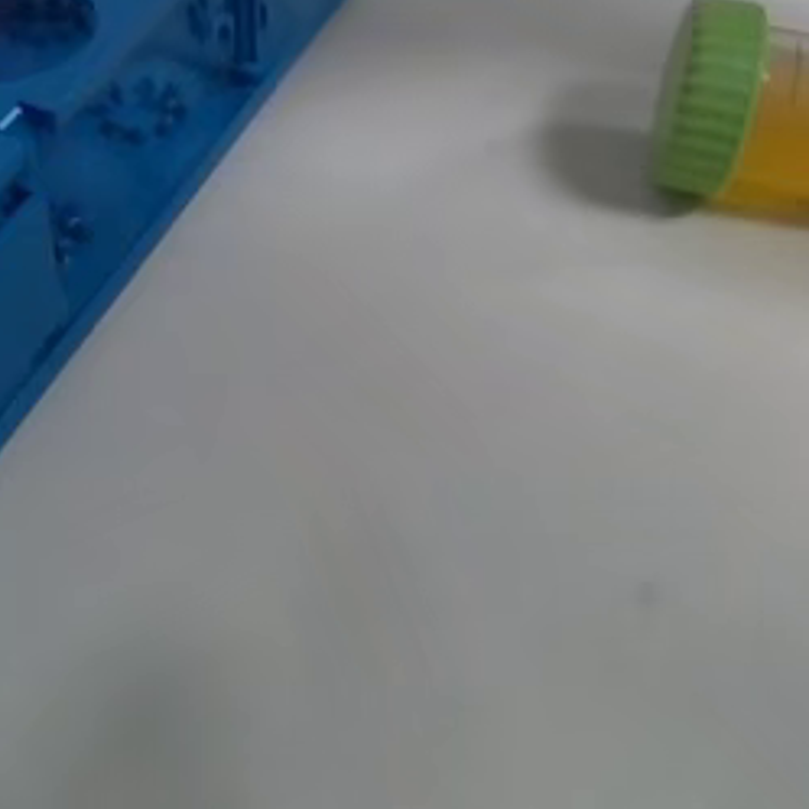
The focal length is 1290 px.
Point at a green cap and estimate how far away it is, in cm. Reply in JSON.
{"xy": [719, 47], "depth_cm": 21.1}
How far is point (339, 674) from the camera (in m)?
0.161
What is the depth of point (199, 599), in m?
0.169
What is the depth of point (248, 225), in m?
0.221
